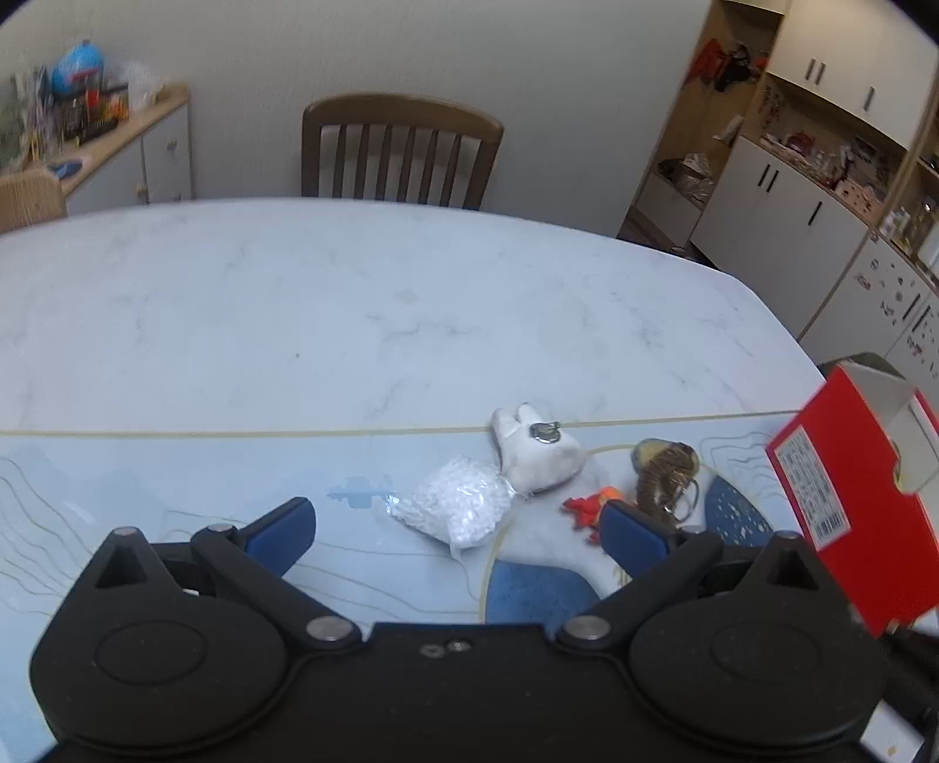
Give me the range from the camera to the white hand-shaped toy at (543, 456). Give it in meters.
0.234 meters
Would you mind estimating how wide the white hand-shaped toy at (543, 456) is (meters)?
0.043 meters
